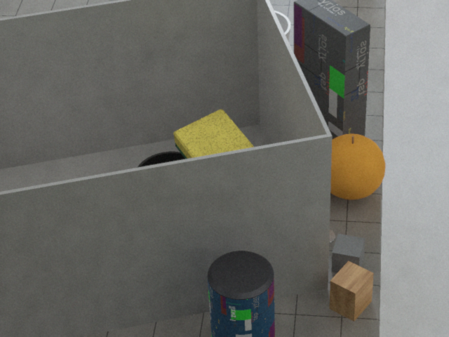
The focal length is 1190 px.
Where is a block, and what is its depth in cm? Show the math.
Location: (351, 291)
Edges: (339, 314), (362, 268)
Size in pixels = √((362 − 339)² + (314 − 268)²) = 51 px
Actual size ≈ 5.6 cm
Depth = focal length × actual size / size in pixels = 1190 × 5.6 / 51 = 130.7 cm
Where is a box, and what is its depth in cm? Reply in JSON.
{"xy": [334, 62], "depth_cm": 139.8}
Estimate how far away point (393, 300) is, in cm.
242.7
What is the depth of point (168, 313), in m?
1.28
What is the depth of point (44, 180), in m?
1.47
